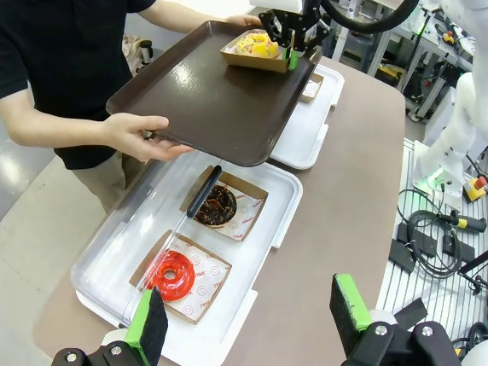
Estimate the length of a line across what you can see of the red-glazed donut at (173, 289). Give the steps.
Real span ≈ 7.3 cm
Edge pixels: (156, 269), (192, 286)
Span in pixels = √((192 − 156)² + (286 − 269)²) = 40 px
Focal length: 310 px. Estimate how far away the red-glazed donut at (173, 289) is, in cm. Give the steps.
Depth = focal length × real span ÷ span in pixels = 310 × 7.3 ÷ 40 = 56.6 cm
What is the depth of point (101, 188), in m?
0.973
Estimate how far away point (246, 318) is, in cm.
55.0
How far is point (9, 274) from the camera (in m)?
1.381
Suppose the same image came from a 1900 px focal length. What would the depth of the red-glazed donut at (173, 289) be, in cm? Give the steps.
Depth = focal length × real span ÷ span in pixels = 1900 × 7.3 ÷ 40 = 346.8 cm
